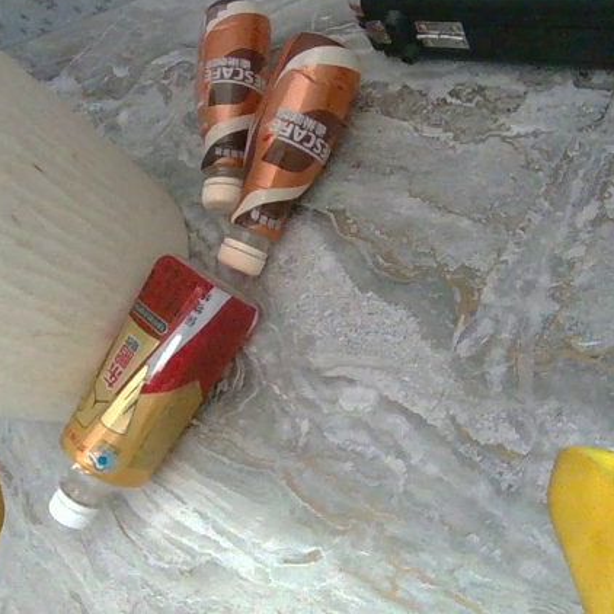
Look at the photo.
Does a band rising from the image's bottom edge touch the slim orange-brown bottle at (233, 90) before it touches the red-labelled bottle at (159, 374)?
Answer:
No.
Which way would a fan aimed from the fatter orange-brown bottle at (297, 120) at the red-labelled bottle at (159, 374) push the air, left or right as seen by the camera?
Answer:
Left.
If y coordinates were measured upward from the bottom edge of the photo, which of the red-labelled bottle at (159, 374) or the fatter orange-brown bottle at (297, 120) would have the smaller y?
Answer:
The red-labelled bottle.
